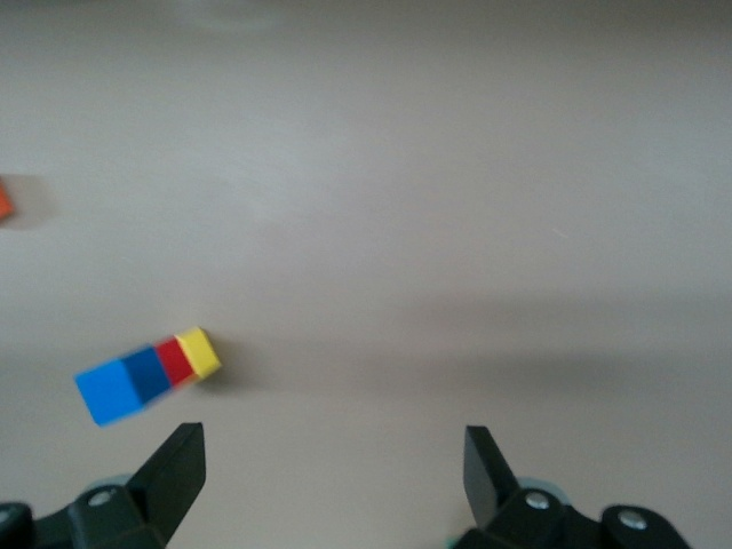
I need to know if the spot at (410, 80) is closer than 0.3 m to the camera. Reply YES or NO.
NO
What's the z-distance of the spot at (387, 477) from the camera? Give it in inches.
~20.4 in
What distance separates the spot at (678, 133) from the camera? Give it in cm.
~44.4 cm
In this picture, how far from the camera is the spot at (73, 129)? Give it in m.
~0.511 m
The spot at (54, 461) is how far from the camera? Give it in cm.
~56.4 cm
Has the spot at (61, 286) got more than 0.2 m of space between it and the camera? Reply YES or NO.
YES
